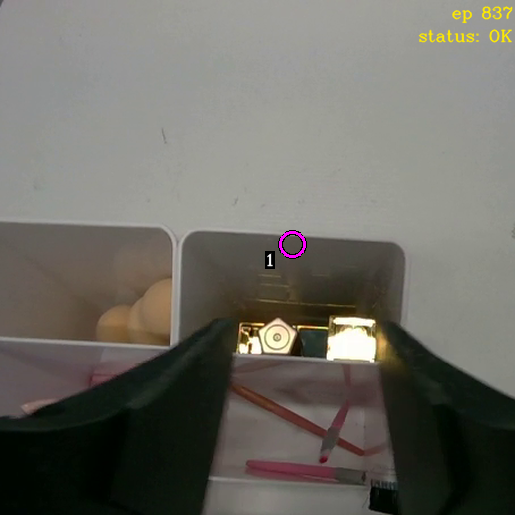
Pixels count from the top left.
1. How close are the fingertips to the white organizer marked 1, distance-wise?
5.0 cm
